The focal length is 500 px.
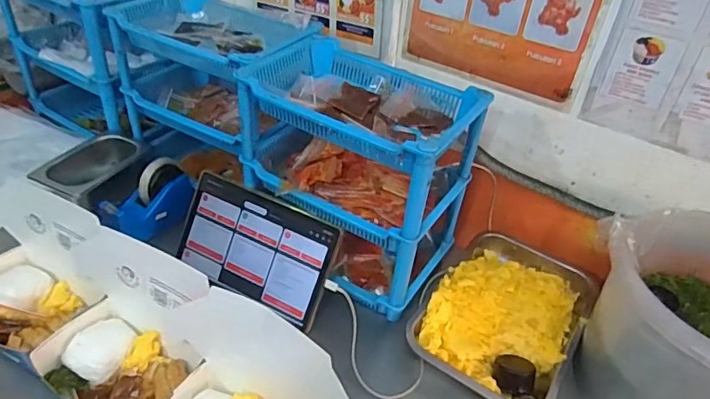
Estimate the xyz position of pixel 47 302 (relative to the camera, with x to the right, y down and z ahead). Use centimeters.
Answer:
(-43.7, 14.6, 72.0)

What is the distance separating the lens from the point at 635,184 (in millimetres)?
744

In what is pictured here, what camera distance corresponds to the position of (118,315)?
69.0cm

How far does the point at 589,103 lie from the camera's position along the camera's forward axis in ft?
2.386

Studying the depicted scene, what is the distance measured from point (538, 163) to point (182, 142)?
2.293 ft

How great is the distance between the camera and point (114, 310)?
2.274 feet

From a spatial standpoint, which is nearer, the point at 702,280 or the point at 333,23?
the point at 702,280

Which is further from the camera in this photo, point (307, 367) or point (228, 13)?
point (228, 13)

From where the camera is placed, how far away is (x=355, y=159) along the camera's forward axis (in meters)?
0.796

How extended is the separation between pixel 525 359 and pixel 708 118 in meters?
0.402

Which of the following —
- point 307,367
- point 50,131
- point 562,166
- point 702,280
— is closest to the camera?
point 307,367

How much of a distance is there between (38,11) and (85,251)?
3.146 feet

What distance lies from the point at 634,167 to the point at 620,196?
5.4 cm

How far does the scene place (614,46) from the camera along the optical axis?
2.211 ft

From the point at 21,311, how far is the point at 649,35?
91.7 cm

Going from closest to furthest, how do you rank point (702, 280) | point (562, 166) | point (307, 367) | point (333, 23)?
point (307, 367) → point (702, 280) → point (562, 166) → point (333, 23)

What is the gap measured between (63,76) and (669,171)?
3.687 ft

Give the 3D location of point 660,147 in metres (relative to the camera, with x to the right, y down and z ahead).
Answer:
(0.430, -0.074, 0.700)

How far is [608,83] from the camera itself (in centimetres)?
70.1

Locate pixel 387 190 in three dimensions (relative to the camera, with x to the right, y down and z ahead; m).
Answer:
(0.049, -0.014, 0.745)

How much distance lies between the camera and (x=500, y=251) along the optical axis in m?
0.875

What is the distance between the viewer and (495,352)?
70.0 centimetres
